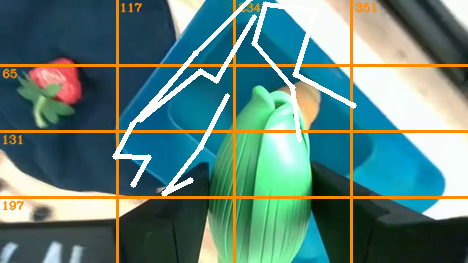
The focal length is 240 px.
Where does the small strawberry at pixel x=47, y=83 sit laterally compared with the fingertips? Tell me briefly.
Should be 14.5 cm left.
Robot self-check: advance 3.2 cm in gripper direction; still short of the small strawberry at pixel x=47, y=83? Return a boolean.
true
